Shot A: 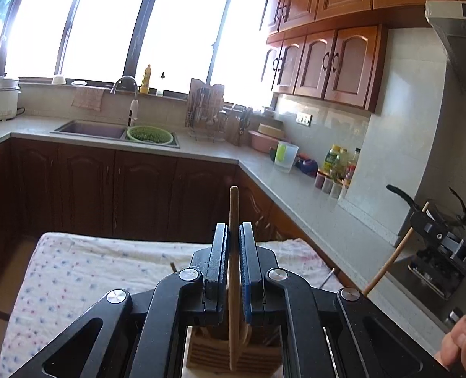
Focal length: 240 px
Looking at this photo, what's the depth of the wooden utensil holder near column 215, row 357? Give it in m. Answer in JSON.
{"value_m": 0.28}
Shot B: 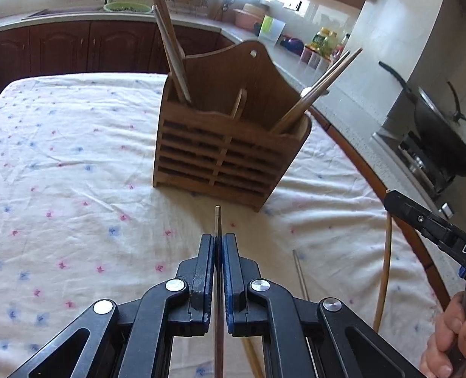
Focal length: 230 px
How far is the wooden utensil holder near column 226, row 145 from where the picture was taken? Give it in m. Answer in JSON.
{"value_m": 0.23}
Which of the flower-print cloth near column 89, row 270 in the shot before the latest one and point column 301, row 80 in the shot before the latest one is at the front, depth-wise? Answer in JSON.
{"value": "flower-print cloth near column 89, row 270 in the shot before the latest one"}
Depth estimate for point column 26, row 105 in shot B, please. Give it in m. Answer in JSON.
{"value_m": 0.28}
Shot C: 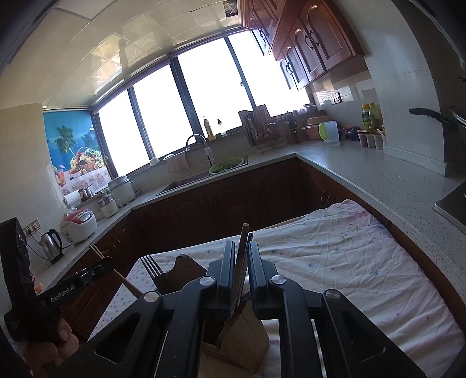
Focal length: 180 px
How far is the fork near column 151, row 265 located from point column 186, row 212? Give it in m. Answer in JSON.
{"value_m": 1.12}
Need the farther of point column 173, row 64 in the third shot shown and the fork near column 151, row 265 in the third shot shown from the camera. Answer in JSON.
{"value": "point column 173, row 64 in the third shot shown"}
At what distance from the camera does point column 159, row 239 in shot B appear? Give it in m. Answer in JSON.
{"value_m": 0.22}
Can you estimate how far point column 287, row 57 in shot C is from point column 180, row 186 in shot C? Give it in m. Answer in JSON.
{"value_m": 1.39}
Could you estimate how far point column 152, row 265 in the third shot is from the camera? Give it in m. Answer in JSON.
{"value_m": 0.23}
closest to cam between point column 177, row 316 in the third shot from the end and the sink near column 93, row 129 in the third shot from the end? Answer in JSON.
{"value": "point column 177, row 316 in the third shot from the end"}
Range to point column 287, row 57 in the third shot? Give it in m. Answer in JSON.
{"value_m": 1.08}
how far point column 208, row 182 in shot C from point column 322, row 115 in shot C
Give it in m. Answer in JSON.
{"value_m": 1.28}
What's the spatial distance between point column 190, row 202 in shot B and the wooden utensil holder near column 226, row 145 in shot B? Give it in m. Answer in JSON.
{"value_m": 0.08}
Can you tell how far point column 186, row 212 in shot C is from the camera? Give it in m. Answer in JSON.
{"value_m": 1.34}
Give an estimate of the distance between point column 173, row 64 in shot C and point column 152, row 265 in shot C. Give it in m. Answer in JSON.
{"value_m": 2.16}
